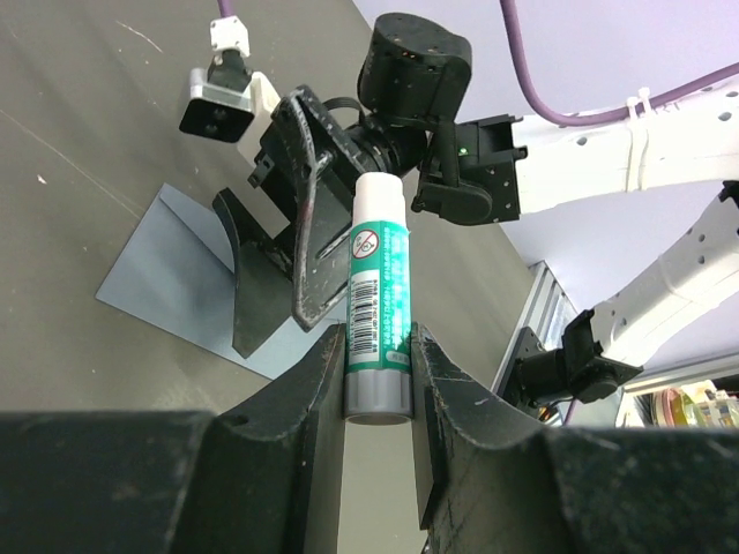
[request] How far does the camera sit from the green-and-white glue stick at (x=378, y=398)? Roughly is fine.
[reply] About 12 centimeters
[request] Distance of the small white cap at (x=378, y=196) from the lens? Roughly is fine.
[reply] About 15 centimeters
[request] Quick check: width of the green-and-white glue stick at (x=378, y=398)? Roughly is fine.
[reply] About 2 centimeters
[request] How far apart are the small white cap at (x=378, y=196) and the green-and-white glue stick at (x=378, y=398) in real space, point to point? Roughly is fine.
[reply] About 6 centimeters
